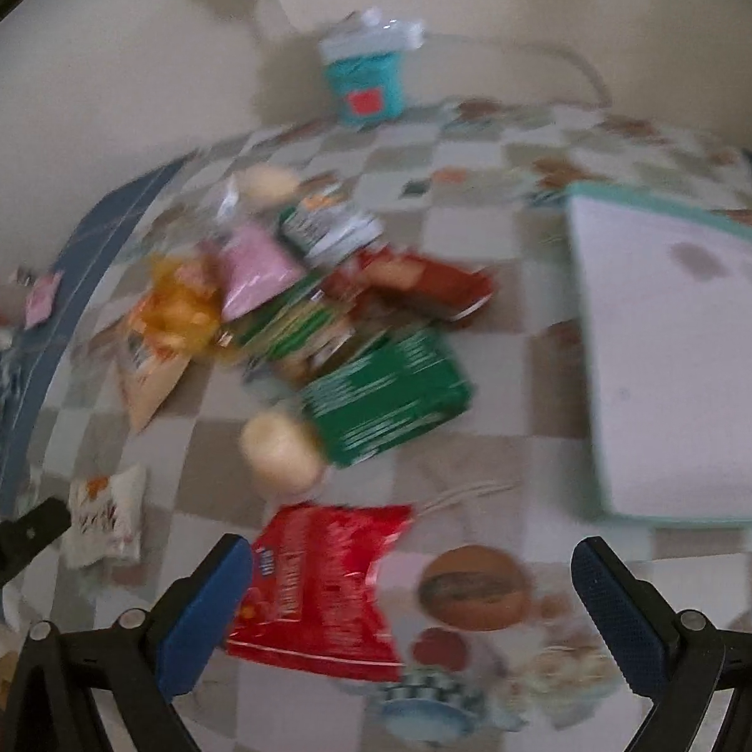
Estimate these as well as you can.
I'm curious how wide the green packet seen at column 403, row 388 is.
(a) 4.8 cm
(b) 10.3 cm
(a)
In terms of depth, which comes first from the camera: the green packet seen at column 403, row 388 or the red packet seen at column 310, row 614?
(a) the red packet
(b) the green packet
(a)
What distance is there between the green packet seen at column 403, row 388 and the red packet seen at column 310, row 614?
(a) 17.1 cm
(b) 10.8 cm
(b)
